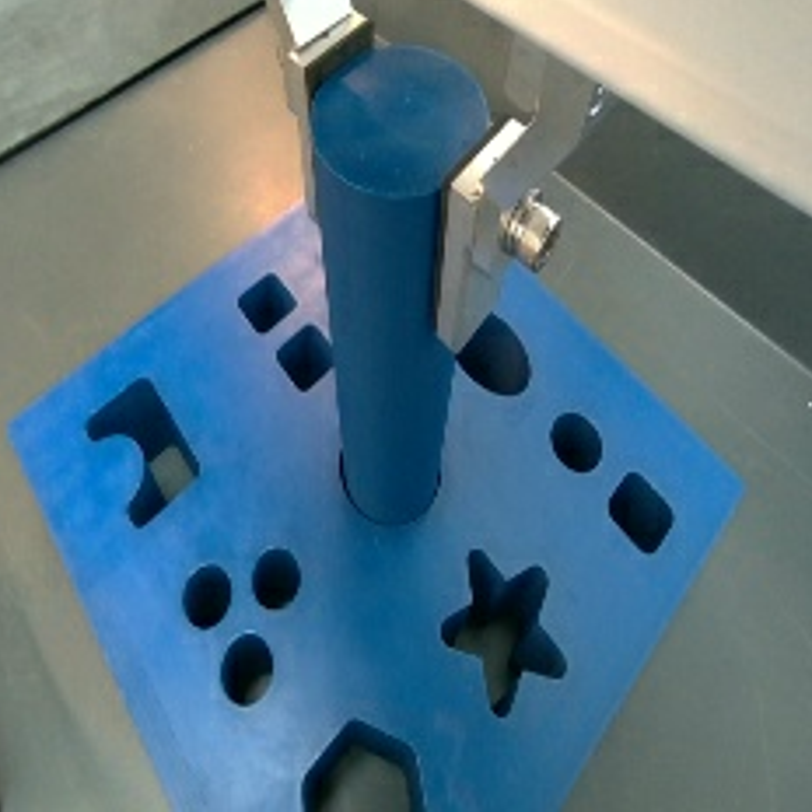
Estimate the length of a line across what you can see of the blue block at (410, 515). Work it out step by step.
Physical span: about 22.7 cm
Edges: (139, 725), (615, 357)
Span in pixels = sqrt((615 - 139)^2 + (725 - 357)^2) = 602 px
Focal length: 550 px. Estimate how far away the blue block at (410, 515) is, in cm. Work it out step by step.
Distance = focal length * physical span / span in pixels = 550 * 22.7 / 602 = 20.7 cm
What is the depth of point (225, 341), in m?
0.255
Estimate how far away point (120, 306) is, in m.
0.322
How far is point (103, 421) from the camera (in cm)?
24.2
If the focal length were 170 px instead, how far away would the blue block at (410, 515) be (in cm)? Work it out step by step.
Distance = focal length * physical span / span in pixels = 170 * 22.7 / 602 = 6.4 cm
